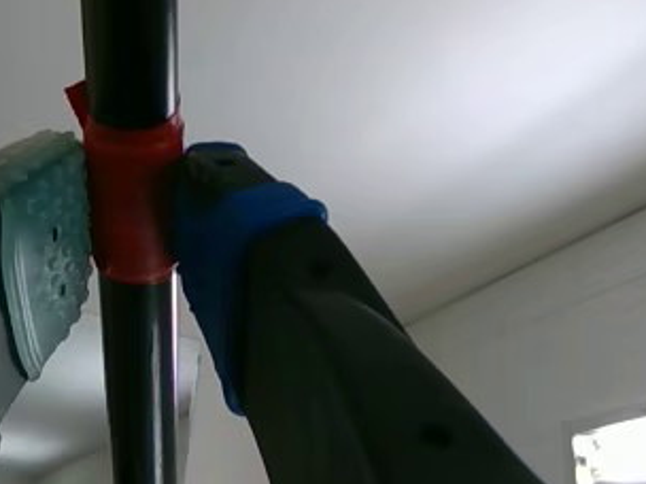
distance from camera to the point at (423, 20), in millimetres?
Roughly 1669 millimetres.
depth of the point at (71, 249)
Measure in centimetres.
Roughly 11.7 centimetres.
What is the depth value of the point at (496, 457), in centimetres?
Roughly 6.8 centimetres.
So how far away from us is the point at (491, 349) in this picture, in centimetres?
Roughly 275.2 centimetres.
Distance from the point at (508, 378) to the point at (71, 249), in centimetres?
Roughly 262.0 centimetres.
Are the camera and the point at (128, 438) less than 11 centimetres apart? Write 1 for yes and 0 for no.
0
